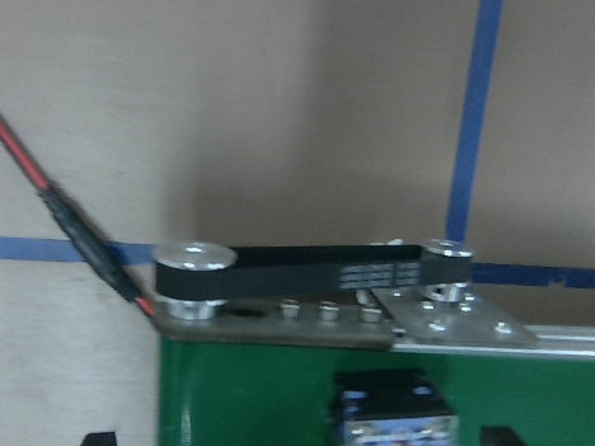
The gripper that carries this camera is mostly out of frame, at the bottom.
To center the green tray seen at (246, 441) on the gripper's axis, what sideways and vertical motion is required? left 1.3 cm, down 2.1 cm
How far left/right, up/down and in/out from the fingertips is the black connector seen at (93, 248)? left 7.9 cm, up 4.0 cm, forward 9.5 cm
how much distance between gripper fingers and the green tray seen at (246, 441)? approx. 5.0 cm
